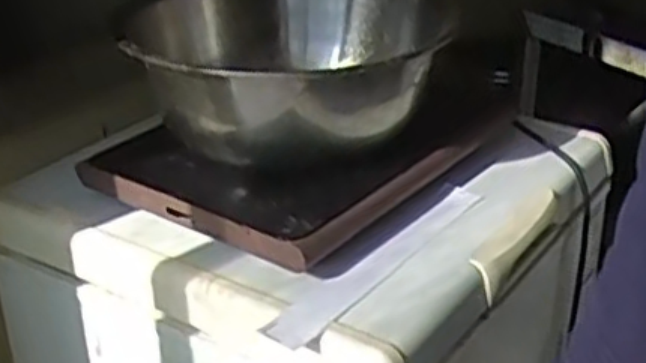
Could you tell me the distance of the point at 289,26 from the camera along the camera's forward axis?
3.542 feet

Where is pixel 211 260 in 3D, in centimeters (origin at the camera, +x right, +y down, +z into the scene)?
(-10.5, 7.4, 87.8)

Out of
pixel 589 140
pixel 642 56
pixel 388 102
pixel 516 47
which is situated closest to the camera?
pixel 388 102

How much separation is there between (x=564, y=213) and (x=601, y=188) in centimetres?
14.2

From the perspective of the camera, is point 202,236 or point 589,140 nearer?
point 202,236

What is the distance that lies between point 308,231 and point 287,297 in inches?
2.48

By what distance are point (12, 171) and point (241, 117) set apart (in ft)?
1.170

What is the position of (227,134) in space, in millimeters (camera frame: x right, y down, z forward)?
(-93, -46, 909)

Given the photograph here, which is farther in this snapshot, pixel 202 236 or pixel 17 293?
pixel 17 293

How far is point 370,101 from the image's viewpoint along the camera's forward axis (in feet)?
2.968

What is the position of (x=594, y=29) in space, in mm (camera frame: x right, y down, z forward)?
(505, -284, 1734)

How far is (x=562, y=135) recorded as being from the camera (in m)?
1.132

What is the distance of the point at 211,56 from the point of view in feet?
3.724

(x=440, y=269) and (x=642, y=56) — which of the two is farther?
(x=642, y=56)

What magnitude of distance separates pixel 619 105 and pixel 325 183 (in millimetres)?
1090

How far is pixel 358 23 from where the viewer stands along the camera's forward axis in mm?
1140

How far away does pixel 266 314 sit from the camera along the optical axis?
82.1cm

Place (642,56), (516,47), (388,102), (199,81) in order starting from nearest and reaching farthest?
(199,81)
(388,102)
(642,56)
(516,47)

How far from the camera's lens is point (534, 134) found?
1.114m

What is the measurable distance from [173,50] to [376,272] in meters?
0.378

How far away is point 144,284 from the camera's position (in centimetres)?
91.5

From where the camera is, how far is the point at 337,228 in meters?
0.855

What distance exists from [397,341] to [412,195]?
0.218 meters
